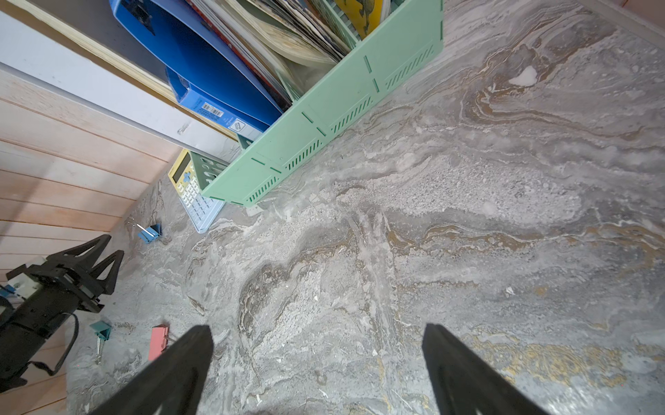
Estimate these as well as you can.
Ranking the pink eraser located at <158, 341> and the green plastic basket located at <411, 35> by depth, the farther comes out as the pink eraser.
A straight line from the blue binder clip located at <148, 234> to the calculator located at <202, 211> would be seventeen centimetres long.
